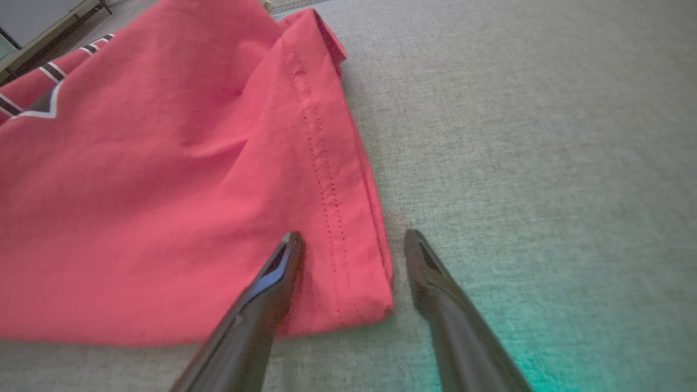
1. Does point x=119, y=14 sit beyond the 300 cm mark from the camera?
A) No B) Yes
A)
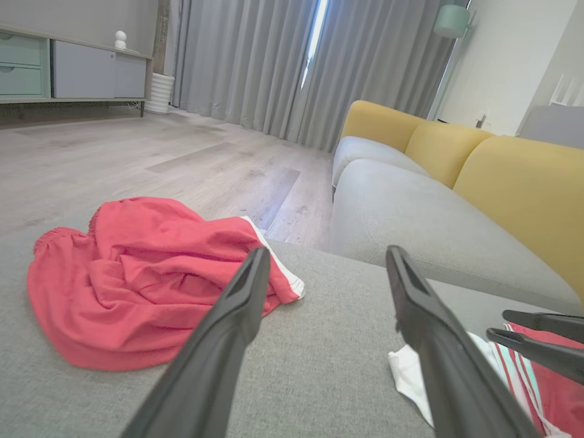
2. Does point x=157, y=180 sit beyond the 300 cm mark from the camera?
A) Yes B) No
B)
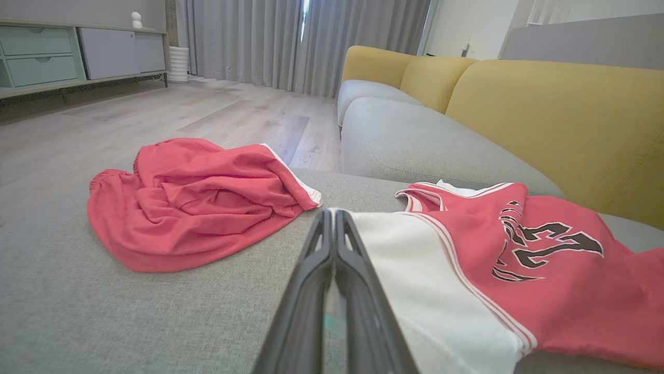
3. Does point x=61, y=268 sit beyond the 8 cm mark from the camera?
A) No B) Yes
B)
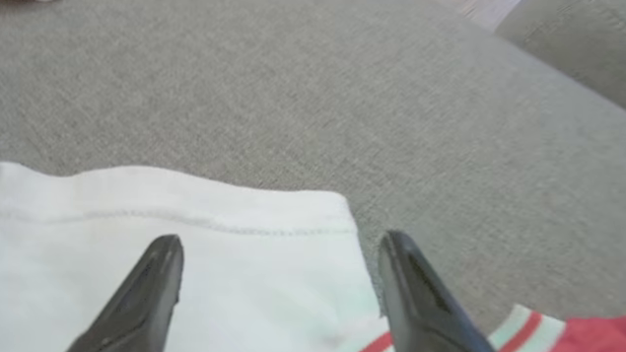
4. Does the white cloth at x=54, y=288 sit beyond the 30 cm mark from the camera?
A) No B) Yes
A)
